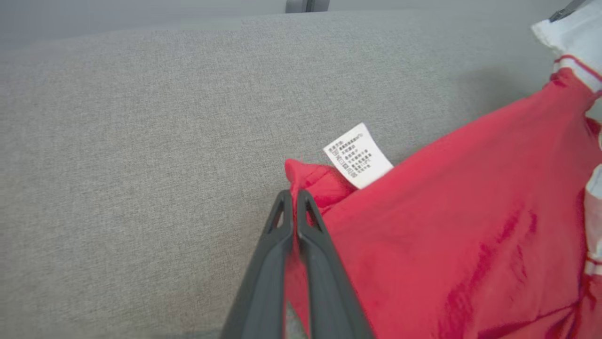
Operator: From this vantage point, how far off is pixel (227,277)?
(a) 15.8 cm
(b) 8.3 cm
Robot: a
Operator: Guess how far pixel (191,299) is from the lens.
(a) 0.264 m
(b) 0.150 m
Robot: b
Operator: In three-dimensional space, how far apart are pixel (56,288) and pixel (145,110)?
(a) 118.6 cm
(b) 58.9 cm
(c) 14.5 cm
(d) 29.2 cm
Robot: c
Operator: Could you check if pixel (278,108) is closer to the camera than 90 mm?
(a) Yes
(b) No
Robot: b
